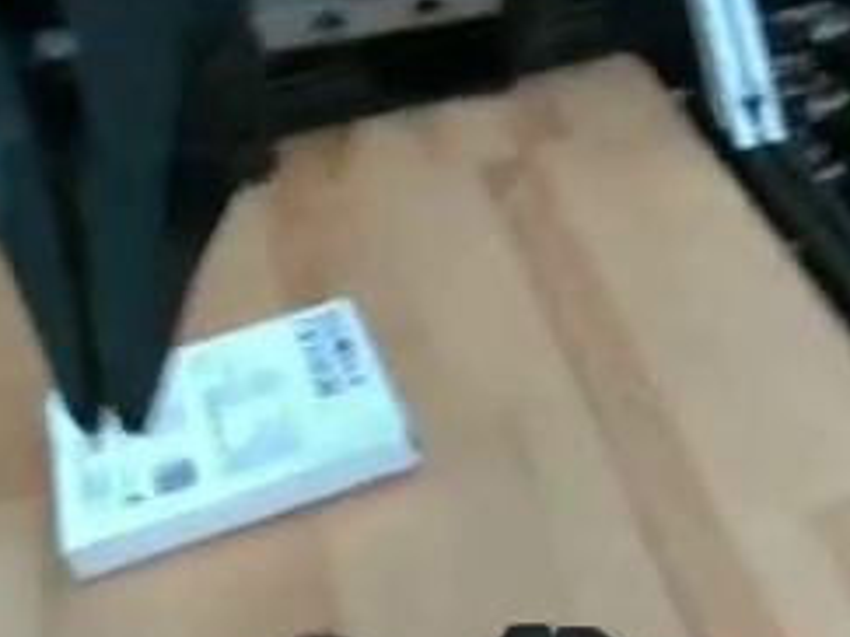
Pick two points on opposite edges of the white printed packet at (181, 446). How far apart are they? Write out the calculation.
Real size ≈ 11.8 cm
Edges: (52, 491), (386, 377)
Size in pixels = √((386 − 52)² + (491 − 377)²) = 353 px
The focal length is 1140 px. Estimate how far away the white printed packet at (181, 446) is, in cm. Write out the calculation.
Distance from the camera = focal length × real size / size in pixels = 1140 × 11.8 / 353 = 38.1 cm
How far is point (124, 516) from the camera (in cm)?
36.4
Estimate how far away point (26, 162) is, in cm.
20.2
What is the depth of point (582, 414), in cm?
38.4
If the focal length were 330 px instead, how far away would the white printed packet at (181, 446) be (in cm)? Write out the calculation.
Distance from the camera = focal length × real size / size in pixels = 330 × 11.8 / 353 = 11.0 cm
